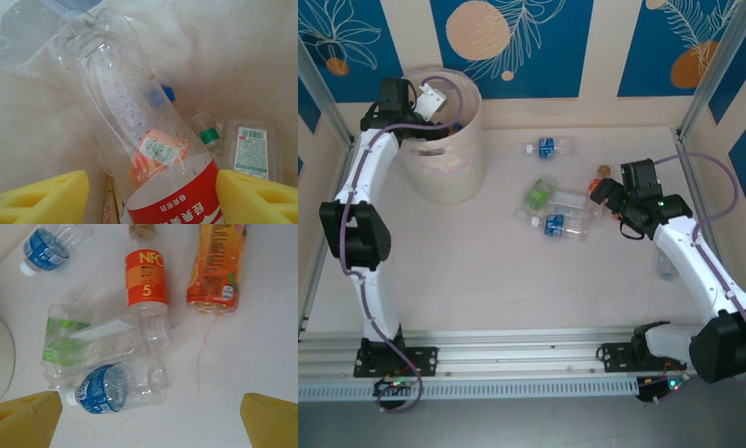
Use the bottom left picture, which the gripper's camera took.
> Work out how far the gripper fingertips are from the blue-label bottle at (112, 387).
It's 174 mm.
